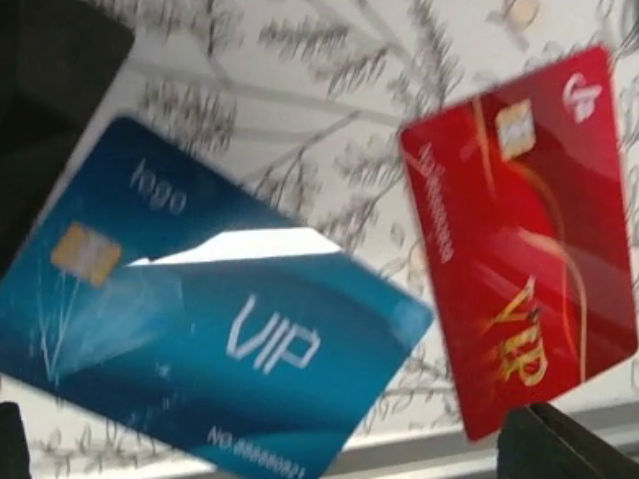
<question>To crop this photo so the red plastic credit card at [523, 239] is cut out but the blue plastic credit card at [203, 313] stays in, which side should be trimmed: right or left?
1. left
2. right</question>
<answer>2.</answer>
<question>A scan reads the image's pixels row by row starting from the top. Which does it reach first, the red plastic credit card at [523, 239] or the blue plastic credit card at [203, 313]?
1. the red plastic credit card
2. the blue plastic credit card</question>
<answer>1.</answer>
<question>Would turning the camera right reduce the error in centring the blue plastic credit card at [203, 313]?
1. no
2. yes</question>
<answer>1.</answer>
<question>If air were blown at the red plastic credit card at [523, 239] from the outside inward toward the photo's middle, which way would the red plastic credit card at [523, 239] be pushed, left or right?
1. left
2. right</question>
<answer>1.</answer>
